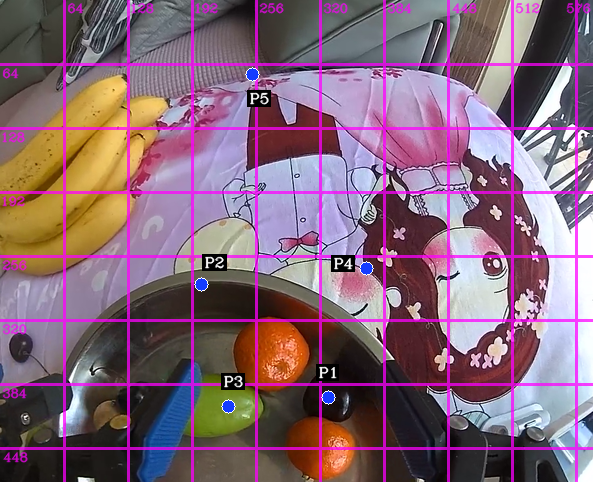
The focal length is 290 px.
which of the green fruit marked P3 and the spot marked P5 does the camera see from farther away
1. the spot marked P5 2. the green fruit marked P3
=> 1
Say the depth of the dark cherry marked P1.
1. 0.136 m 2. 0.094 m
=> 1
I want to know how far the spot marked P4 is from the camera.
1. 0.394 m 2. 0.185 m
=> 2
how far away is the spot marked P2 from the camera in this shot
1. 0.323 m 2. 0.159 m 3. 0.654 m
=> 2
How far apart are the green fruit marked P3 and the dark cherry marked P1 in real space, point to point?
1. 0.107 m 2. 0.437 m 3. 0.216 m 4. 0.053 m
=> 4
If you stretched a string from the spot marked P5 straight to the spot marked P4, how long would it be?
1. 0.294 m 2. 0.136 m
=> 1
